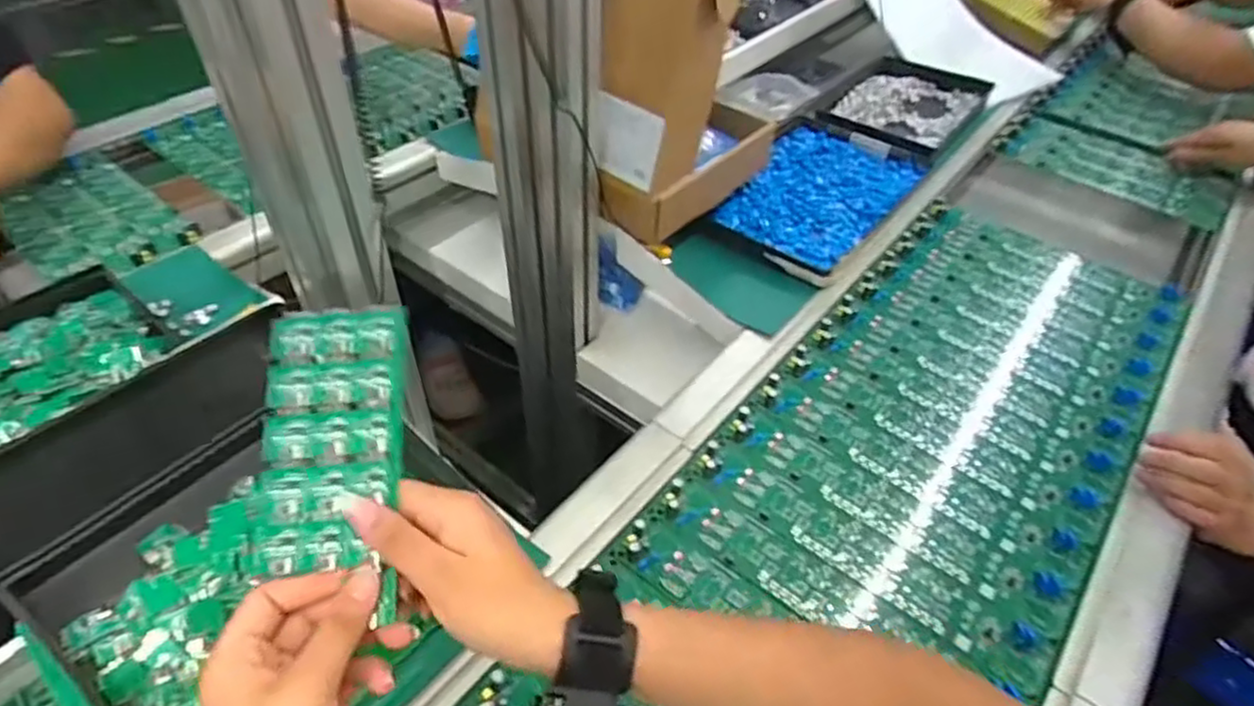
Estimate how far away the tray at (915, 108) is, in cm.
99.6
